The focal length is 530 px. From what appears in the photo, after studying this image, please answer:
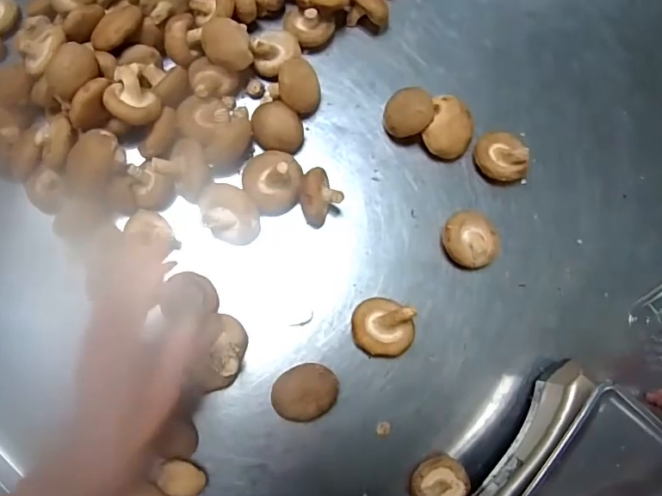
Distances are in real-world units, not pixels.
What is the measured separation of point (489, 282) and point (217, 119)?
0.963ft

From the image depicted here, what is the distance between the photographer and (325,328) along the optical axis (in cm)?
47.7

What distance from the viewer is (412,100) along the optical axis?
469 millimetres

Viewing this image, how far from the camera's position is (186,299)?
440 millimetres

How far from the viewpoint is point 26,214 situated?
449mm

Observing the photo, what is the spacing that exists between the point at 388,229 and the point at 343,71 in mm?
166

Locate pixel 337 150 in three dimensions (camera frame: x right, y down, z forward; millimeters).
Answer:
(6, -93, 501)

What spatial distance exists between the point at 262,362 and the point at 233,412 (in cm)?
5.3

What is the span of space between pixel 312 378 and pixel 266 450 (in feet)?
0.30

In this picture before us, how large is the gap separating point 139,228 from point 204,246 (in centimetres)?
6.4

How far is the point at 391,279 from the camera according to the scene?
1.601 feet

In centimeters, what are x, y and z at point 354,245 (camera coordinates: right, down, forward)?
(2.2, -0.3, 49.1)

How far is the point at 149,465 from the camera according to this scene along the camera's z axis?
411 mm

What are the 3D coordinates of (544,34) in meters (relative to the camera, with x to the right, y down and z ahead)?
(0.245, -0.245, 0.538)

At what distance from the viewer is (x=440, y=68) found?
0.52 meters

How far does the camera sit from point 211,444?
452 mm

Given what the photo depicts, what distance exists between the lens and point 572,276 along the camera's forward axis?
50.3 cm
